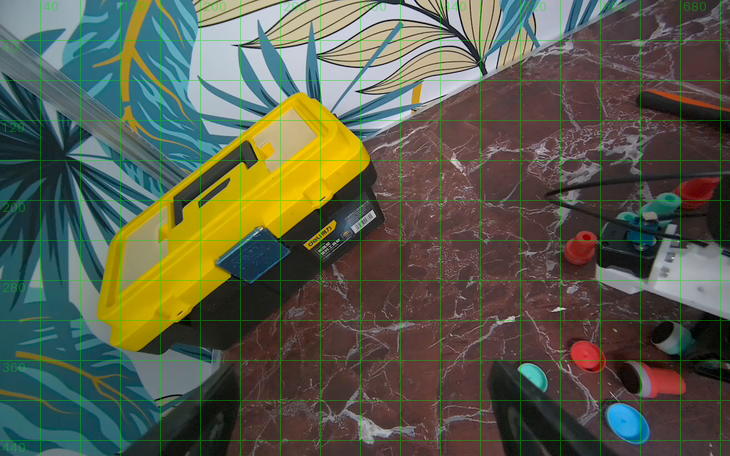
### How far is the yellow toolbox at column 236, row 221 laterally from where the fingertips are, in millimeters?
141 mm to the left.

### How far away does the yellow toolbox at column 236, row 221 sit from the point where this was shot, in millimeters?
282 mm.

